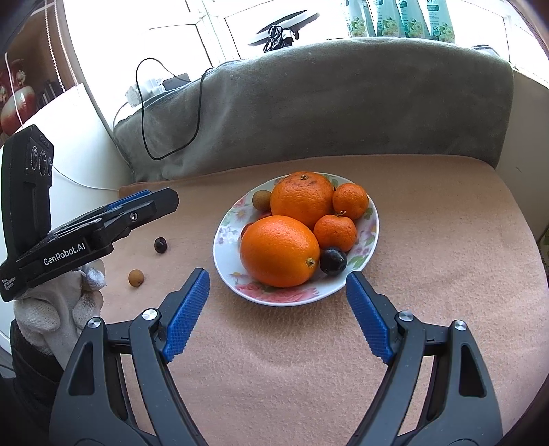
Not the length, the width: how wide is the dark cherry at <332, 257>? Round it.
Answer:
2 cm
